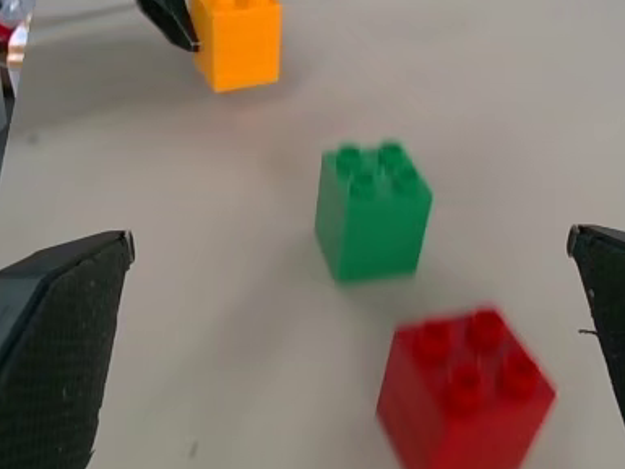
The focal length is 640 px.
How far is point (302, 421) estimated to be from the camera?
19.5 cm

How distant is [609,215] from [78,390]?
261mm

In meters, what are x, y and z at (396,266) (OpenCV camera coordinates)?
(0.032, 0.012, 0.242)

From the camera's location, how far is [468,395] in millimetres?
159

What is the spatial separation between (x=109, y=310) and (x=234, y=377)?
0.385 feet

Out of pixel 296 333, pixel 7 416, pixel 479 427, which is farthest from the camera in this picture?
pixel 296 333

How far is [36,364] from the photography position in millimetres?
70

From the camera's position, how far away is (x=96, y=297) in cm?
8.8

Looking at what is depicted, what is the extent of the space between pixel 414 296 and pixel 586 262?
143 millimetres

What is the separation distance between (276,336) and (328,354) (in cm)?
1.9

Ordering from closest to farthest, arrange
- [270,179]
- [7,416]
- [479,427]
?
1. [7,416]
2. [479,427]
3. [270,179]

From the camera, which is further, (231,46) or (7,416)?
(231,46)

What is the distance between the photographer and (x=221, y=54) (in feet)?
0.97

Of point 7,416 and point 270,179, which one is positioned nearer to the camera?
point 7,416

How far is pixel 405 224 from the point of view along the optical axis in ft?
0.75

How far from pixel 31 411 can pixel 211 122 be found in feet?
0.85

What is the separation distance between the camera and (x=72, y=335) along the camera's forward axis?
0.259 ft

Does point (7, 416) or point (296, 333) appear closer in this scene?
point (7, 416)

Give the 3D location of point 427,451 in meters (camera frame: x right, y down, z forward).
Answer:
(0.030, 0.057, 0.169)

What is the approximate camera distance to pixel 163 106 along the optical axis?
1.065 feet

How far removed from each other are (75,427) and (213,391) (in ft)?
0.41

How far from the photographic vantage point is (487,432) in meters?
0.16

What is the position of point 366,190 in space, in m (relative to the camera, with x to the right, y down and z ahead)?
(0.018, -0.015, 0.218)
